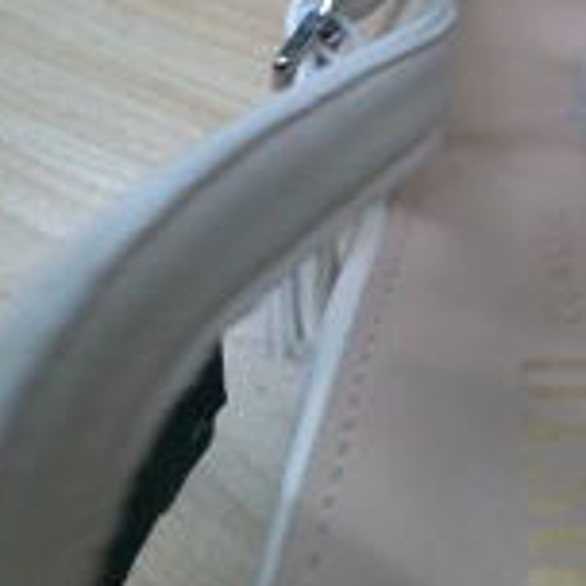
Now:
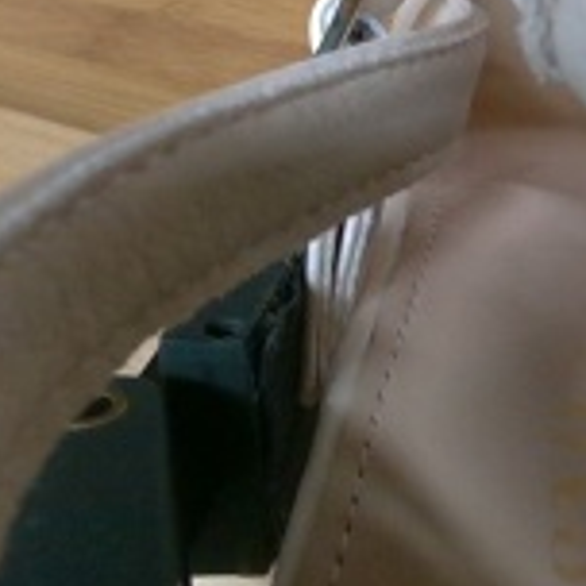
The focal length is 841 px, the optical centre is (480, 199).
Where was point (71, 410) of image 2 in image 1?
on the gripper
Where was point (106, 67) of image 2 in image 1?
out of view
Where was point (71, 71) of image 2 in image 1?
out of view
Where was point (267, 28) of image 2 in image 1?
out of view
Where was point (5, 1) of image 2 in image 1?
out of view
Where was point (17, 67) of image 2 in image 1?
out of view
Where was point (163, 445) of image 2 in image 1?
on the gripper
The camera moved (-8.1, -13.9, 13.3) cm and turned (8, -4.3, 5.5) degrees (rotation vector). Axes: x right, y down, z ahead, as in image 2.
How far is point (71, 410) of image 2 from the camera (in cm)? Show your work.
Same point in image 1: it moves with the camera, so can't triangulate
Depth ~ 6.2 cm
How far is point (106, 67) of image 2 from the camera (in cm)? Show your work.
Same point in image 1: out of view, so can't triangulate
Depth ~ 20.1 cm
